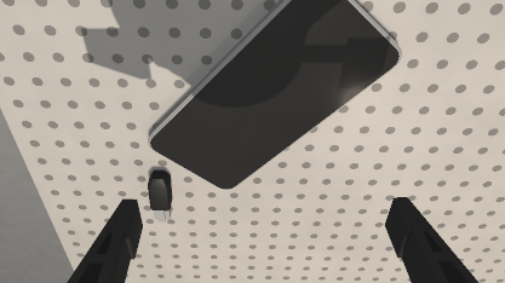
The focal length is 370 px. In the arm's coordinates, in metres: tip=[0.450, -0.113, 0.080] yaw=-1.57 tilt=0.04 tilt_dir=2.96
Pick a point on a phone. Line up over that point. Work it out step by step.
Phone: at (276, 84)
Where the gripper would land: (257, 93)
Error right in the image ≈ 0.011 m
Error up in the image ≈ 0.007 m
Image right, in the arm's axes = (cos(yaw), sin(yaw)) = (cos(-1.57), sin(-1.57)) = (0.001, -1.000)
Image up, in the arm's axes = (-sin(yaw), cos(yaw)) = (1.000, 0.001)
Move = error right × image right + error up × image up = 0.011 × (0.001, -1.000) + 0.007 × (1.000, 0.001) = (0.007, -0.011) m
New position = tip + move = (0.450, -0.113) + (0.007, -0.011) = (0.457, -0.124) m
Distance to move = √(0.007² + (-0.011)²) = 0.013 m
Lined up before moving (within 0.02 m)? 0.013 < 0.02, so yes
